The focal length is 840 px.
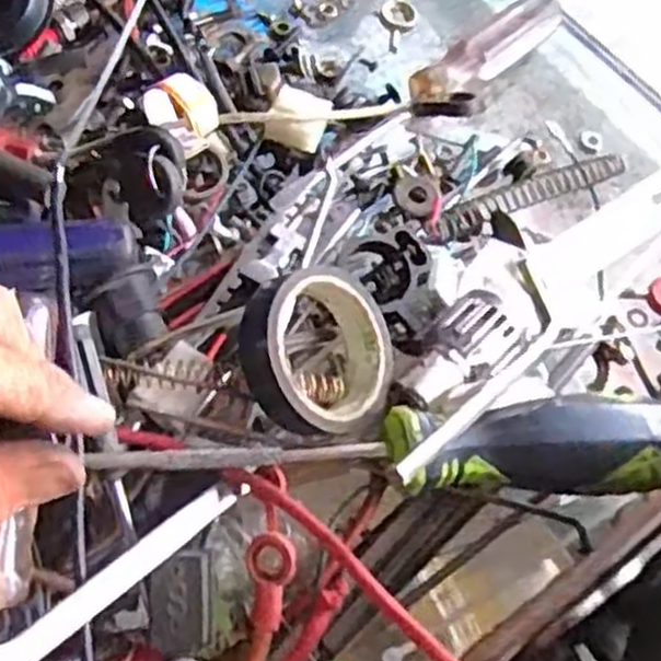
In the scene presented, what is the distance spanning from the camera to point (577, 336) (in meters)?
0.366

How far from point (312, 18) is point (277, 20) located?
0.061 feet

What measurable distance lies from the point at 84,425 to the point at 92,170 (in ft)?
0.584

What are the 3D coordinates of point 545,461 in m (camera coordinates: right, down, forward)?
(0.070, 0.041, 0.304)

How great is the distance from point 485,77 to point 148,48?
0.165m

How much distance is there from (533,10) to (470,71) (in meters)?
0.049

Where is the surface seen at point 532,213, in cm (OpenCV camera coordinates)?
(8.9, -5.4, 38.7)

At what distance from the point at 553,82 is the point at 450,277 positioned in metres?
0.147

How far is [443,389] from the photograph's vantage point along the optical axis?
321mm

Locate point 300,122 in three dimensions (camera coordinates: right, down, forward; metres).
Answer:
(-0.013, -0.093, 0.363)

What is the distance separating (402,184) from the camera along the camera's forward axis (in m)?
0.374

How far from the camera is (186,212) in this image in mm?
356

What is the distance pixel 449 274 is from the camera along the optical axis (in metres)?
0.352

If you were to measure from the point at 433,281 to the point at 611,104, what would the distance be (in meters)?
0.160

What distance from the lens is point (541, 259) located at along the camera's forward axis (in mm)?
368

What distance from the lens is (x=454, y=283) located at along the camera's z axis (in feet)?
1.152

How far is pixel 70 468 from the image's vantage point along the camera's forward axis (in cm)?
21.6

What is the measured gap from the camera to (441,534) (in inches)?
12.80
